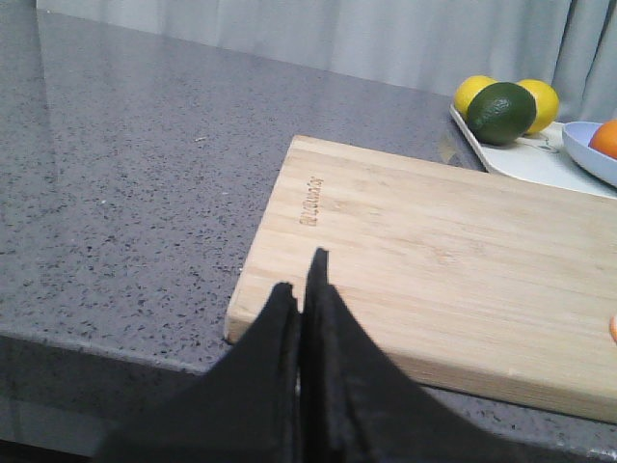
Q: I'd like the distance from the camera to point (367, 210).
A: 30.0 cm
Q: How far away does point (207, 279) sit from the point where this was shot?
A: 23.7 cm
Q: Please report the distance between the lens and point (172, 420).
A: 6.1 cm
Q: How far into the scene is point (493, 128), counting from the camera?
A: 50.8 cm
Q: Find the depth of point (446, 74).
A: 74.3 cm
